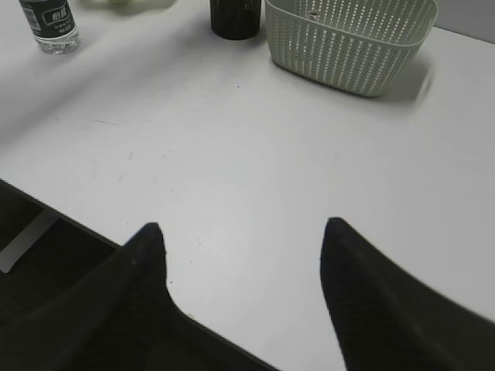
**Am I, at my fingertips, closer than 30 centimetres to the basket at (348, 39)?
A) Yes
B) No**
B

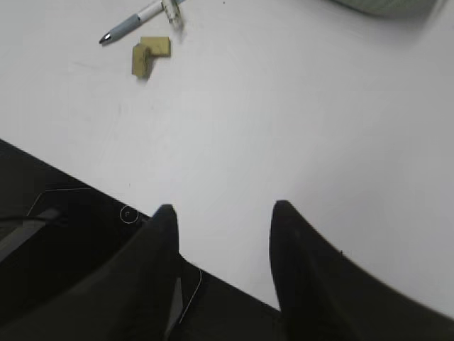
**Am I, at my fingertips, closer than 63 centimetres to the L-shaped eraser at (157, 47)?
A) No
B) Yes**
B

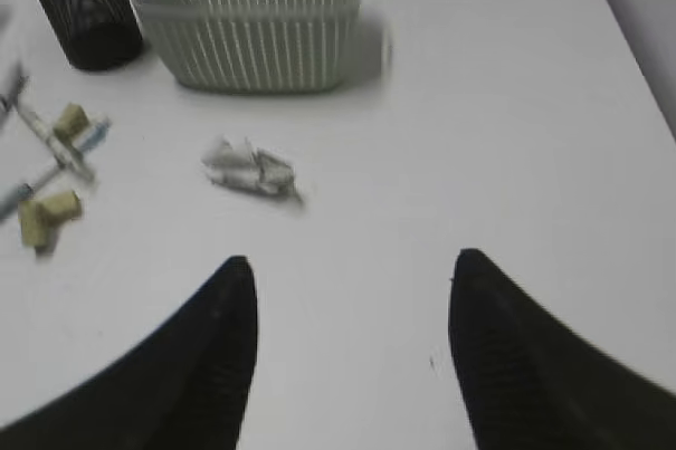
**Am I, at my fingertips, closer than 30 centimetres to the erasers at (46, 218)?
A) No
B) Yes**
A

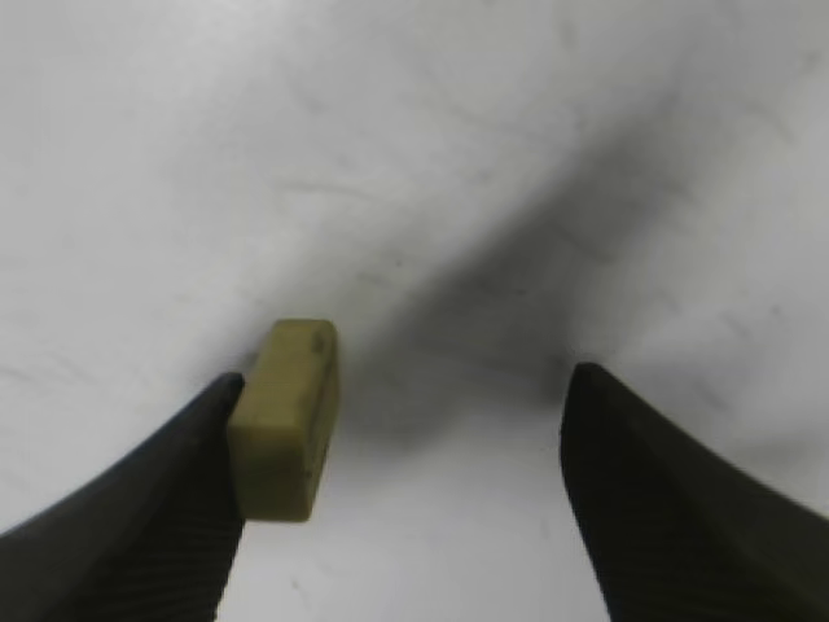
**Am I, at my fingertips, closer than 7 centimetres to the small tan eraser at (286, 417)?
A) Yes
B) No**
A

